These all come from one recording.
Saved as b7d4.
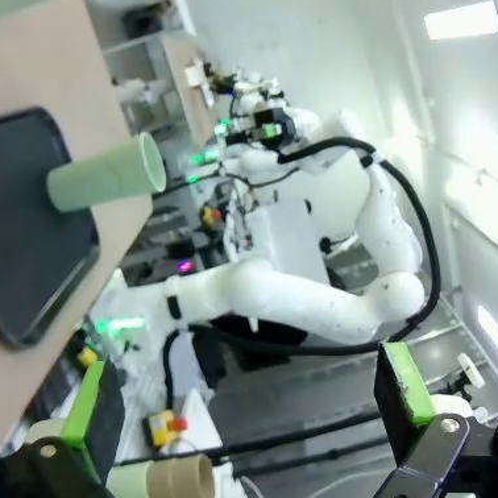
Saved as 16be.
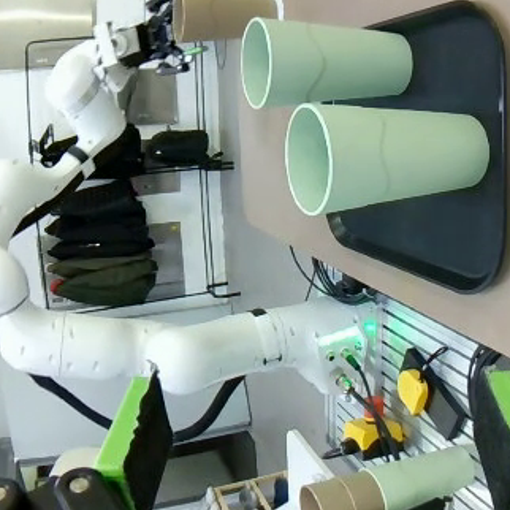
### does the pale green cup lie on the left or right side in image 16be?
right

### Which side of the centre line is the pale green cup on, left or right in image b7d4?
left

